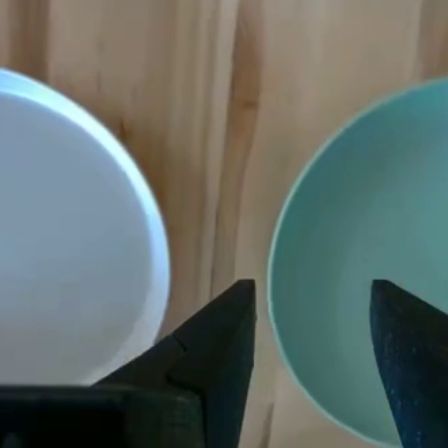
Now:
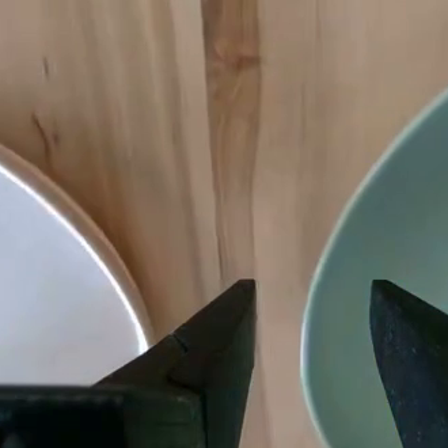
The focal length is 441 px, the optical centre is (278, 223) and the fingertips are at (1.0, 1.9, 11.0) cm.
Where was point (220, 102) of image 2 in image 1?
[232, 127]
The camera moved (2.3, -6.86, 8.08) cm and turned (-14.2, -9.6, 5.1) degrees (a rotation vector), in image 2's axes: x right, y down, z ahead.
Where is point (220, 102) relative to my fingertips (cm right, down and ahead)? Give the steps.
In image 1: (232, 127)
Lens distortion: small
Without the rotation = (232, 127) rotated by (14.2, 9.6, -5.1) degrees = (291, 6)
Parallax in y = 6 - 102 = -96 px
Pixels from centre = 6 - 223 = -217 px
Depth = (focal length · move down - pixels from centre · move ahead) / parallax = (441 · (-6.86) - (-217) · 8.08) / (-96) = (-3025.26 - (-1753.36)) / (-96) = -1271.9 / (-96) = 13.2 cm
Right of the camera = (x - centre x) · depth / focal length = (220 - 278) · 13.2 / 441 = -1.7 cm
Down from the camera = (y - centre y) · depth / focal length = (102 - 223) · 13.2 / 441 = -3.6 cm
From the fingertips = (right, down, depth) - fingertips = (-1.7, -3.6, 13.2) - (1.0, 1.9, 11.0) = (-2.7, -5.5, 2.2) cm
Is that point where the fingertips would close? no
